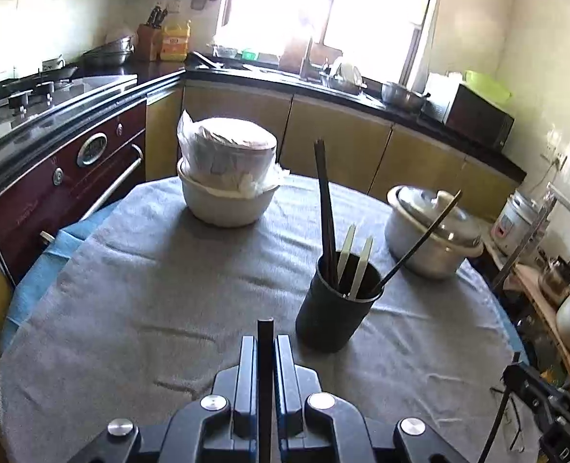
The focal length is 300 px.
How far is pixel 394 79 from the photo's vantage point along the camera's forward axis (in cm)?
160.2

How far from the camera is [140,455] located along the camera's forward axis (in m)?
0.052

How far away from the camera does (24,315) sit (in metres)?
0.260

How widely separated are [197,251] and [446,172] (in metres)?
1.233

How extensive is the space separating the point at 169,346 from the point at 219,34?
165.7 centimetres

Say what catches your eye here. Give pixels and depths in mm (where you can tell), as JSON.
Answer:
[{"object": "red oven", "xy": [66, 188], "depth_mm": 423}, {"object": "dark chopstick", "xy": [264, 444]}, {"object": "black utensil holder", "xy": [336, 308], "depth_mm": 301}, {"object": "grey-clothed round table", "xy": [163, 294], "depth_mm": 360}]

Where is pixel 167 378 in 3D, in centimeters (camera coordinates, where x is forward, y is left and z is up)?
(27.0, 12.4, -15.4)

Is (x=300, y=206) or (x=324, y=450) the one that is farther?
(x=300, y=206)

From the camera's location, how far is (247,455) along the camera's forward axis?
59mm

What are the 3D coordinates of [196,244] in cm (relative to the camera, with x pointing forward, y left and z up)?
(45.5, 13.9, -1.9)

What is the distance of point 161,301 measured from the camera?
349 mm

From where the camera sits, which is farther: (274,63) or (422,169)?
(274,63)

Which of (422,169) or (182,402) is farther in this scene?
(422,169)

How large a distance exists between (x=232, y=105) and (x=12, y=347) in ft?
3.530

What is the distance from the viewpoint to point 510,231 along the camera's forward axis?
3.275 feet

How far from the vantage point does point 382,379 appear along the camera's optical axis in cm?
33.1

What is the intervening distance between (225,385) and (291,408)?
23 millimetres

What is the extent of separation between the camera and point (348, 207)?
2.224 ft
